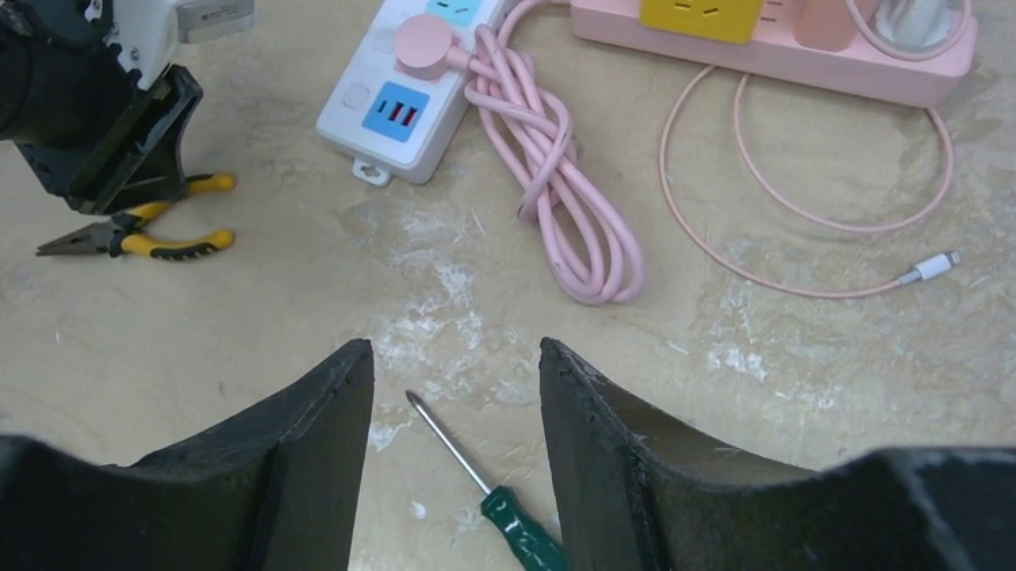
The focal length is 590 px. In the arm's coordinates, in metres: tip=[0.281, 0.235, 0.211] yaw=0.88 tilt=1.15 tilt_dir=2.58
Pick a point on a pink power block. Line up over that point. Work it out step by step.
Pink power block: at (854, 71)
Where the gripper would land: (556, 405)
Error right in the image ≈ 0.166 m
Error up in the image ≈ 0.158 m
Image right, in the arm's axes = (cos(yaw), sin(yaw)) = (cos(0.88), sin(0.88)) = (0.637, 0.771)
Image up, in the arm's axes = (-sin(yaw), cos(yaw)) = (-0.771, 0.637)
Move = error right × image right + error up × image up = 0.166 × (0.637, 0.771) + 0.158 × (-0.771, 0.637) = (-0.016, 0.229) m
Target = tip + move = (0.281, 0.235) + (-0.016, 0.229) = (0.265, 0.464) m
Length of the move = √((-0.016)² + 0.229²) = 0.230 m
Lined up before the move (within 0.02 m)? 0.230 ≥ 0.02, so no
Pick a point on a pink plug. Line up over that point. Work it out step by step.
Pink plug: at (428, 53)
Where the gripper would land: (556, 405)
Error right in the image ≈ -0.057 m
Error up in the image ≈ 0.199 m
Image right, in the arm's axes = (cos(yaw), sin(yaw)) = (cos(0.88), sin(0.88)) = (0.637, 0.771)
Image up, in the arm's axes = (-sin(yaw), cos(yaw)) = (-0.771, 0.637)
Move = error right × image right + error up × image up = -0.057 × (0.637, 0.771) + 0.199 × (-0.771, 0.637) = (-0.190, 0.083) m
Target = tip + move = (0.281, 0.235) + (-0.190, 0.083) = (0.091, 0.318) m
Length of the move = √((-0.190)² + 0.083²) = 0.207 m
Lined up before the move (within 0.02 m)? 0.207 ≥ 0.02, so no
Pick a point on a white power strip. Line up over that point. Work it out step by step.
White power strip: at (393, 114)
Where the gripper would land: (556, 405)
Error right in the image ≈ -0.086 m
Error up in the image ≈ 0.173 m
Image right, in the arm's axes = (cos(yaw), sin(yaw)) = (cos(0.88), sin(0.88)) = (0.637, 0.771)
Image up, in the arm's axes = (-sin(yaw), cos(yaw)) = (-0.771, 0.637)
Move = error right × image right + error up × image up = -0.086 × (0.637, 0.771) + 0.173 × (-0.771, 0.637) = (-0.188, 0.044) m
Target = tip + move = (0.281, 0.235) + (-0.188, 0.044) = (0.093, 0.279) m
Length of the move = √((-0.188)² + 0.044²) = 0.193 m
Lined up before the move (within 0.02 m)? 0.193 ≥ 0.02, so no
